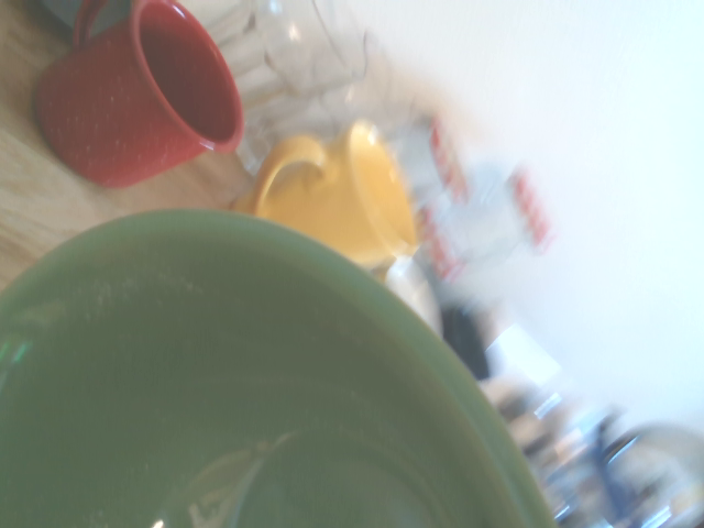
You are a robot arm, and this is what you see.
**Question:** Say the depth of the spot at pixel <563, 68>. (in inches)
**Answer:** 18.6 in

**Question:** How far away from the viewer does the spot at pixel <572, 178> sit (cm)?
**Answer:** 52.4 cm

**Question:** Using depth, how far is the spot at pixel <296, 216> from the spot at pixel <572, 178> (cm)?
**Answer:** 24.0 cm

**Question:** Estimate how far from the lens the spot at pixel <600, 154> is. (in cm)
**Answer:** 51.0 cm

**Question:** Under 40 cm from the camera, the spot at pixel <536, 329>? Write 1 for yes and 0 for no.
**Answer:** 0

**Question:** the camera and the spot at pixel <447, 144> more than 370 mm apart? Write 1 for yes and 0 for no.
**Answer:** 1

